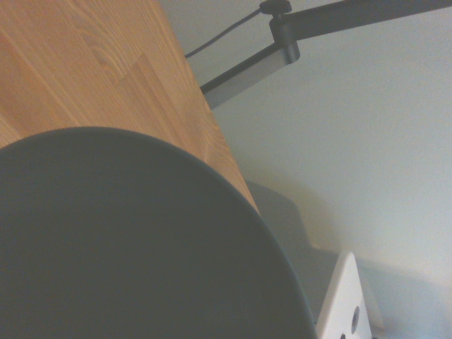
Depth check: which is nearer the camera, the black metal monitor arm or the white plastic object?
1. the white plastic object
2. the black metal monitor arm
2. the black metal monitor arm
